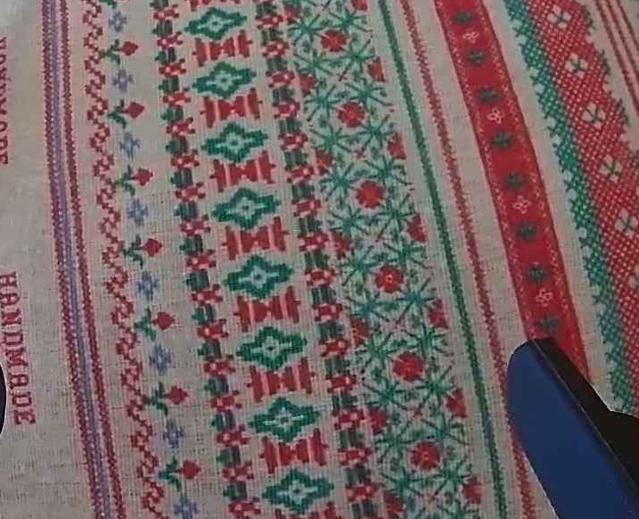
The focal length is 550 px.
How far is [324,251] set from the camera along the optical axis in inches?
6.54

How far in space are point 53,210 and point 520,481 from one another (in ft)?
0.459

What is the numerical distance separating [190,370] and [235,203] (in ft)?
0.144

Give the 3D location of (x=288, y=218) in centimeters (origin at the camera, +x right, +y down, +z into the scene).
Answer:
(-0.8, -1.0, 16.8)

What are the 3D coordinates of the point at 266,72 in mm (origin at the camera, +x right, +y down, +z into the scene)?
(-14, -50, 173)

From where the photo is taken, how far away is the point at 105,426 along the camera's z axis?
0.159 metres

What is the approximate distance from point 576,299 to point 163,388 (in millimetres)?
106

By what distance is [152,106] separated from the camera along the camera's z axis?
0.172m

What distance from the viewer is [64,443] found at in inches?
6.21

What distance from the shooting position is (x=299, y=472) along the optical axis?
0.155 metres

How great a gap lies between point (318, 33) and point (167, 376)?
100 mm

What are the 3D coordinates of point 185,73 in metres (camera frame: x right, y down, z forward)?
(-0.037, -0.051, 0.173)

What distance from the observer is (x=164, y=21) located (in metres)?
0.176

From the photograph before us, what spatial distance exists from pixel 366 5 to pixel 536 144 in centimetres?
6.1

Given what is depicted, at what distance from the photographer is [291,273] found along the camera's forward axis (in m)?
0.165

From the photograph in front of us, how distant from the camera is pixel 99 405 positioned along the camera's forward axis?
16.0 centimetres

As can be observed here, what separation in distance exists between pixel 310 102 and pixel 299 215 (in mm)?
31

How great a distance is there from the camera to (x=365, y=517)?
6.00 inches
